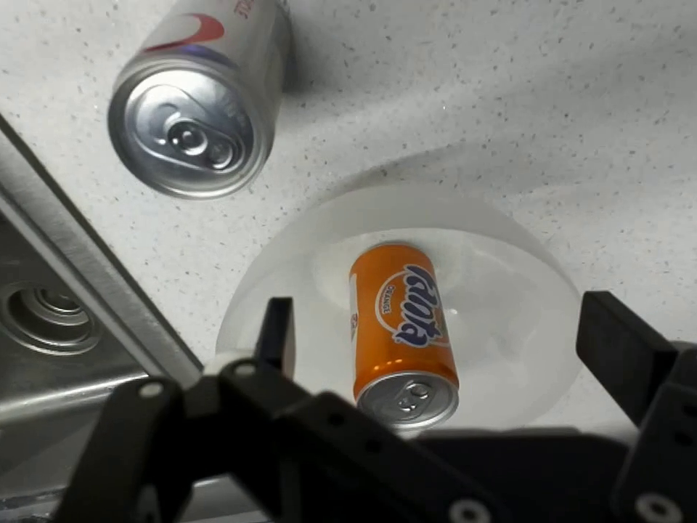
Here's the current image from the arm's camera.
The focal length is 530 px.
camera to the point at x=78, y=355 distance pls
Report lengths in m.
0.614
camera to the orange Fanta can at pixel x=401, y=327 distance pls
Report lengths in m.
0.285
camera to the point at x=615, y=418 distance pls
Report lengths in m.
0.488
